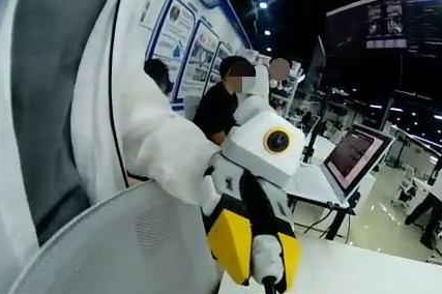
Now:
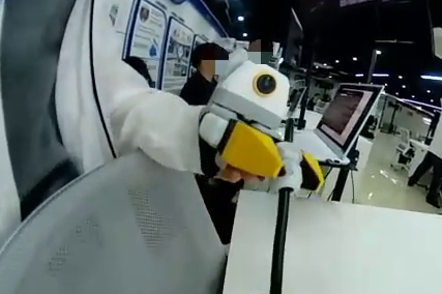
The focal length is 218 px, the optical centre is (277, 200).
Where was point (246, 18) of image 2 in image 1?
[273, 33]
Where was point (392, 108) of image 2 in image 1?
[401, 142]
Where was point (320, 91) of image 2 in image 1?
[333, 117]
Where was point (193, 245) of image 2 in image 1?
[190, 271]
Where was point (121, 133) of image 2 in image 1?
[137, 156]
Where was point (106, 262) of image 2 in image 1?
[113, 284]
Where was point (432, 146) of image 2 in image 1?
[434, 187]
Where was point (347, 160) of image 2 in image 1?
[347, 204]
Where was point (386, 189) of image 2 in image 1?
[383, 225]
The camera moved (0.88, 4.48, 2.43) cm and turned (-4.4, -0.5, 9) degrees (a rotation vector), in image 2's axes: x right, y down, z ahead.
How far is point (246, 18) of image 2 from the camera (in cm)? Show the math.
In image 1: (273, 33)
Lens distortion: too large to triangulate
Depth by eye: about 333.9 cm
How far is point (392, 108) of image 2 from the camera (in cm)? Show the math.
In image 1: (401, 142)
Lens distortion: too large to triangulate
Depth by eye: about 484.8 cm
